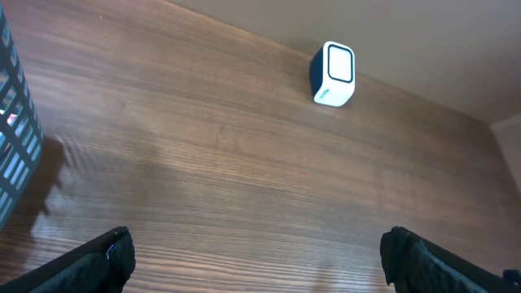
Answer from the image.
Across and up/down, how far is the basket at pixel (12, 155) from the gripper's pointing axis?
24.7cm to the left, then 4.9cm down

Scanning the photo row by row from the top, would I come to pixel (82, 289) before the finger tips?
no

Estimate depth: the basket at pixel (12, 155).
25.9cm

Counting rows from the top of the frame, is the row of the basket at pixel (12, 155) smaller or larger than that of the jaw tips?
smaller

